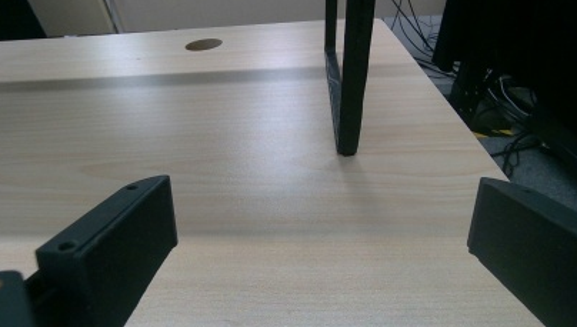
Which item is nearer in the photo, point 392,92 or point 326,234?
point 326,234

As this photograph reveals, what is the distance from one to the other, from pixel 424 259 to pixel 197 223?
0.074 m

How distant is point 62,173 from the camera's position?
0.135 metres

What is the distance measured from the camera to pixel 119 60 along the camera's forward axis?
243 mm

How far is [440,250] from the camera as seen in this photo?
0.303ft

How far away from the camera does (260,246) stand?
0.322ft

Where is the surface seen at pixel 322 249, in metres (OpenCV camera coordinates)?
(0.010, 0.026, 0.096)

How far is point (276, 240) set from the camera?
0.100 metres

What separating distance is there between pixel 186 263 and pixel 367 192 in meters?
0.066

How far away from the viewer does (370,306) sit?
0.266 ft

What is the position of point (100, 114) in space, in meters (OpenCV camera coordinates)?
(-0.105, -0.027, 0.175)

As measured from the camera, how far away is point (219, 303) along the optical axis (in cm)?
8.4

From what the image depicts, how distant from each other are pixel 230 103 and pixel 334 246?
0.109 meters

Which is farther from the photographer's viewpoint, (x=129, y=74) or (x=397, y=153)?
(x=129, y=74)

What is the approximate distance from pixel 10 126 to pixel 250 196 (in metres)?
0.152

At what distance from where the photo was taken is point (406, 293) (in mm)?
83

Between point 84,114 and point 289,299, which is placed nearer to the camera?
point 289,299

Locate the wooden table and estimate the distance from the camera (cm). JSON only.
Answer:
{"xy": [226, 136], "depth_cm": 14.9}
